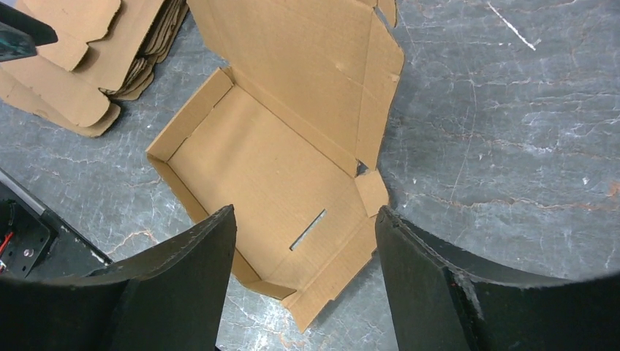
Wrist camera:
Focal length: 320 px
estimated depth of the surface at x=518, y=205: 24.6 cm
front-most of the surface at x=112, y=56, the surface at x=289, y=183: The surface at x=289, y=183
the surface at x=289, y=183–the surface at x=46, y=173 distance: 38.7 cm
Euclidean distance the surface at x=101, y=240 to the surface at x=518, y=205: 44.0 cm
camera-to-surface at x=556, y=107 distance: 25.7 cm
